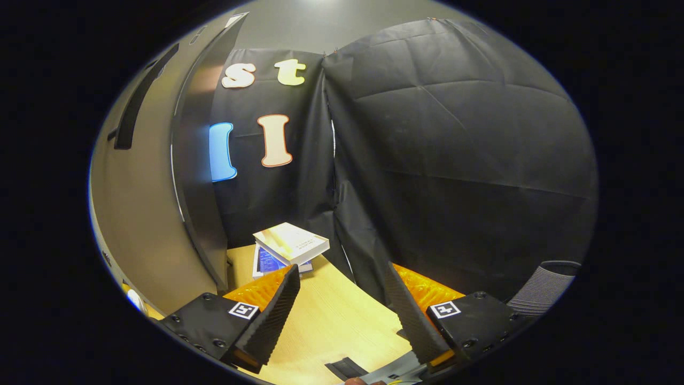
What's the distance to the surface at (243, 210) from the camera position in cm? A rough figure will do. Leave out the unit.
70
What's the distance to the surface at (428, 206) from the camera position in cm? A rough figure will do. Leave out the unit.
56
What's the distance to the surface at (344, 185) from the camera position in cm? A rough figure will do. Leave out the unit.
95
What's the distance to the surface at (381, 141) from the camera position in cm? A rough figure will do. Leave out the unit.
64
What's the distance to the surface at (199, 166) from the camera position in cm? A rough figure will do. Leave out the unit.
33
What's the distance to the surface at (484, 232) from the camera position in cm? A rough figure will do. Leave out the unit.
40
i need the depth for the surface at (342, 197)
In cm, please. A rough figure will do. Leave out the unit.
95
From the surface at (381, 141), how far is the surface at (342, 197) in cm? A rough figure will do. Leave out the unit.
43
